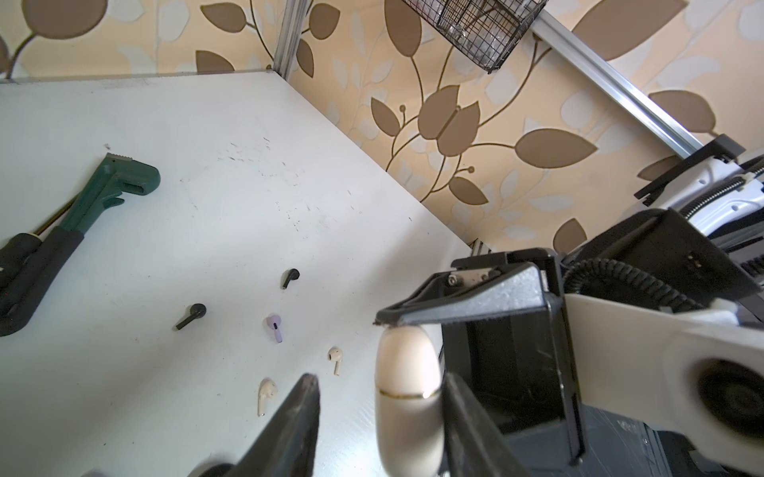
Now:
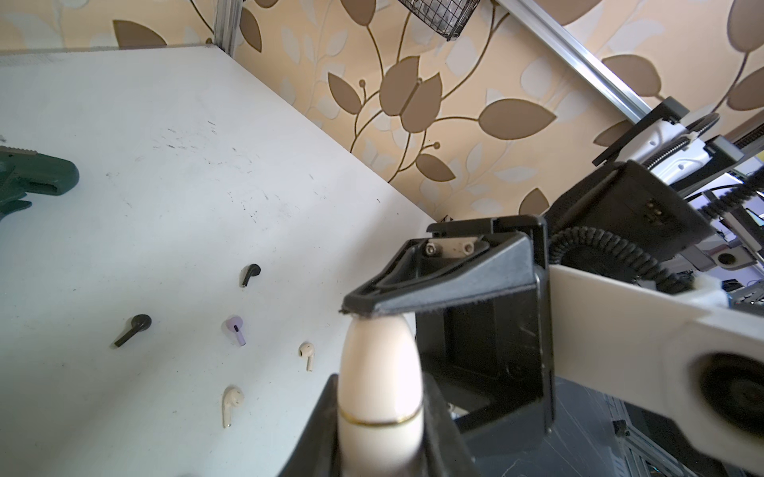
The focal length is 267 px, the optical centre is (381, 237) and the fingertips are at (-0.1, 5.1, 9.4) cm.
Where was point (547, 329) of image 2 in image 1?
[566, 353]
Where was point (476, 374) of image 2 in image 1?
[500, 398]
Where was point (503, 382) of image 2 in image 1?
[525, 405]
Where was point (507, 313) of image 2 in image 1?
[524, 336]
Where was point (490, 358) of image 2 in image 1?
[513, 381]
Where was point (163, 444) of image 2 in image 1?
[208, 421]
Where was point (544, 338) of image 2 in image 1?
[561, 360]
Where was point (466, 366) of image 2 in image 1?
[491, 391]
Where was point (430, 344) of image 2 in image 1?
[457, 368]
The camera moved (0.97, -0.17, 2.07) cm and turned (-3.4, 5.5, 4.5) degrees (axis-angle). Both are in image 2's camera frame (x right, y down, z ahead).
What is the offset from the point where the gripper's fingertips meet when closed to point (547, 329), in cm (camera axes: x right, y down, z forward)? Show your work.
In image 1: (566, 353)
Lens distortion: small, but non-square pixels can throw off triangulation
Estimated depth ≈ 12.5 cm
Right of the camera ≈ 7.8 cm
Down from the camera ≈ 4.0 cm
Offset = (right, down, depth) − fingertips = (7.8, 4.0, 12.5) − (-0.1, 5.1, 9.4) = (7.9, -1.1, 3.1) cm
Between the fingers? no
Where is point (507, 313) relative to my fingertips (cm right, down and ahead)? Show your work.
In image 1: (524, 336)
Lens distortion: small, but non-square pixels can throw off triangulation
Estimated depth ≈ 12.7 cm
Right of the camera ≈ 6.0 cm
Down from the camera ≈ 3.4 cm
Offset = (right, down, depth) − fingertips = (6.0, 3.4, 12.7) − (-0.1, 5.1, 9.4) = (6.1, -1.7, 3.3) cm
Between the fingers? no
